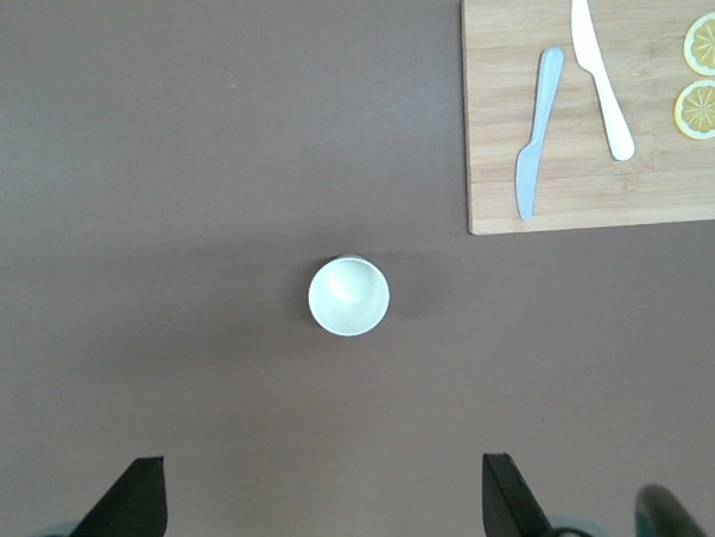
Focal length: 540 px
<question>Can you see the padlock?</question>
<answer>Nope</answer>
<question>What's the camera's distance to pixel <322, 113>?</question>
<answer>22.1 inches</answer>
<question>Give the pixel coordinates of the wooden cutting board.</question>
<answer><647, 189></answer>
